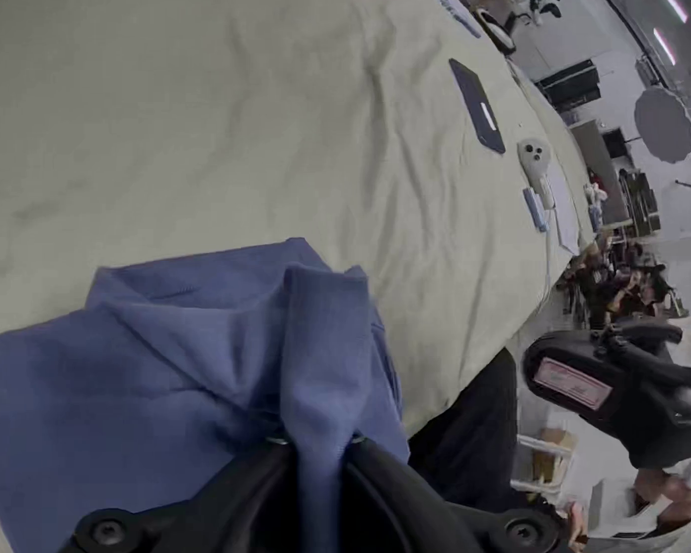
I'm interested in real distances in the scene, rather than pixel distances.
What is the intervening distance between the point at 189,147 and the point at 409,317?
0.646 ft

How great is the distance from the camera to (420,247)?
0.236m

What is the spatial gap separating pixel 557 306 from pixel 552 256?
241.2 centimetres

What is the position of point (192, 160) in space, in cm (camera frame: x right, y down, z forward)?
(-8.8, -7.0, 14.1)

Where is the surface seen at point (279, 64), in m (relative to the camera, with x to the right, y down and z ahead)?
(-0.047, -0.172, 0.183)

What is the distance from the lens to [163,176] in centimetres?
13.1

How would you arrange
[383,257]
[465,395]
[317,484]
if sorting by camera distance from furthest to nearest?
[465,395] > [383,257] > [317,484]

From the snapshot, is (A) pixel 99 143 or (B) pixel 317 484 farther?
(A) pixel 99 143

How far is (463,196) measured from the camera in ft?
0.944

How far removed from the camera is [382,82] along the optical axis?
0.247 metres

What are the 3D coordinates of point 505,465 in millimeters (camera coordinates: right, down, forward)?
(207, 228, 266)

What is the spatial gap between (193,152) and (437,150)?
0.236 m

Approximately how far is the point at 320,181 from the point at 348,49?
0.563 ft

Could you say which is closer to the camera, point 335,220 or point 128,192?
point 128,192

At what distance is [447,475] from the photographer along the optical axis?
0.250 meters

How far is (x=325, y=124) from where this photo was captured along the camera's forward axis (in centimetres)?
19.9

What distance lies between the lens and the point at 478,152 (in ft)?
1.084

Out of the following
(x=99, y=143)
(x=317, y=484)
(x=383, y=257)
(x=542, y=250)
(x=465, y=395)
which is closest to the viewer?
(x=317, y=484)

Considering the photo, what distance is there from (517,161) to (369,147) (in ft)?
1.173

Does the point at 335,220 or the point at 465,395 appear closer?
the point at 335,220

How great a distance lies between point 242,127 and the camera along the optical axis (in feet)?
0.530

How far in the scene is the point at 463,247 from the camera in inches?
10.78

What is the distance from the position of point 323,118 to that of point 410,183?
0.305 ft
